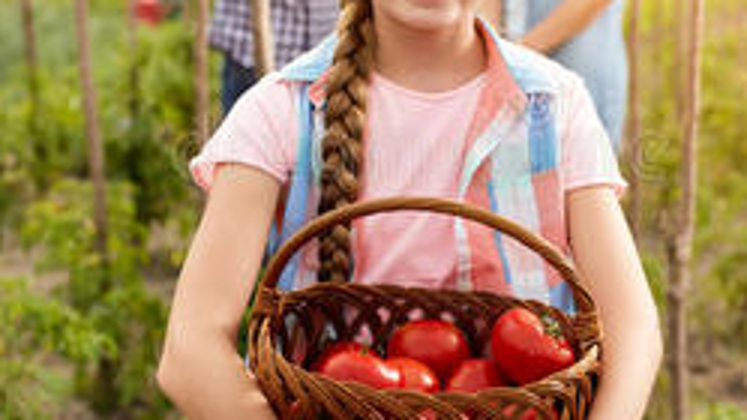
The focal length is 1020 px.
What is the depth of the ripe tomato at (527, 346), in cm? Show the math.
Opposite edges: (488, 355), (574, 355)
Physical size: about 8.6 cm
Apparent size = 574 - 488 = 86 px
Distance = focal length * physical size / apparent size = 1020 * 8.6 / 86 = 102.0 cm
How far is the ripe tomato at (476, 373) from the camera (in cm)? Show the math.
Opposite edges: (445, 389), (502, 376)
Physical size: about 5.9 cm
Apparent size = sqrt((502 - 445)^2 + (389 - 376)^2) = 58 px
Distance = focal length * physical size / apparent size = 1020 * 5.9 / 58 = 103.8 cm
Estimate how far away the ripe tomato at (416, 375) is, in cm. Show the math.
Opposite edges: (386, 358), (440, 390)
Physical size: about 6.1 cm
Apparent size = sqrt((440 - 386)^2 + (390 - 358)^2) = 63 px
Distance = focal length * physical size / apparent size = 1020 * 6.1 / 63 = 98.8 cm
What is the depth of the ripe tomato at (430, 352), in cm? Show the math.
Opposite edges: (387, 349), (470, 349)
Physical size: about 8.7 cm
Apparent size = 470 - 387 = 83 px
Distance = focal length * physical size / apparent size = 1020 * 8.7 / 83 = 106.9 cm
